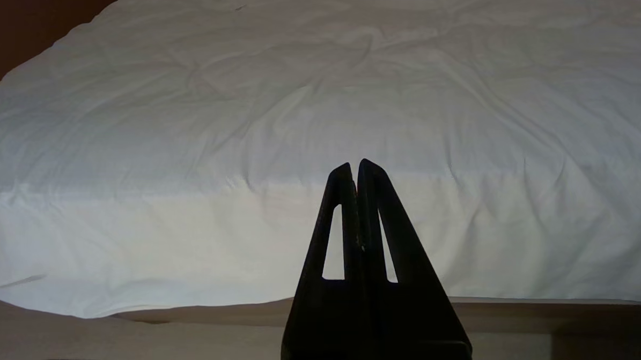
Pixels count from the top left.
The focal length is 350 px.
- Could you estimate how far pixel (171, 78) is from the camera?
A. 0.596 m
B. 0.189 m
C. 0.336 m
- A. 0.596 m
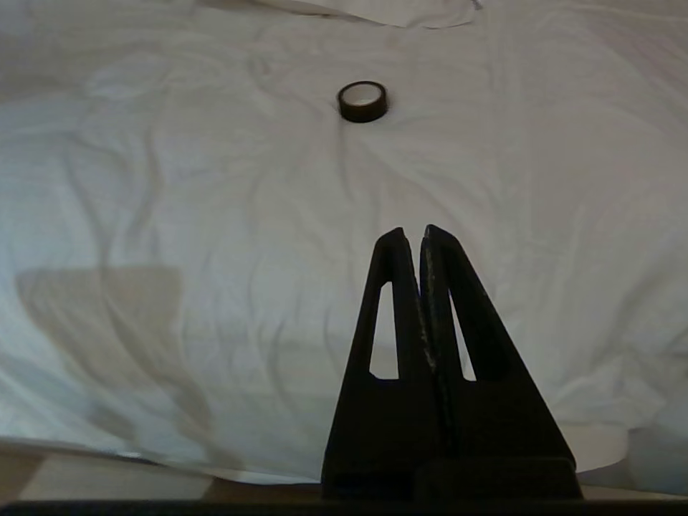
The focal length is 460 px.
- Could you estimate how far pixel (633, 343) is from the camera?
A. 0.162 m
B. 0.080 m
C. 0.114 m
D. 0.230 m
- D. 0.230 m
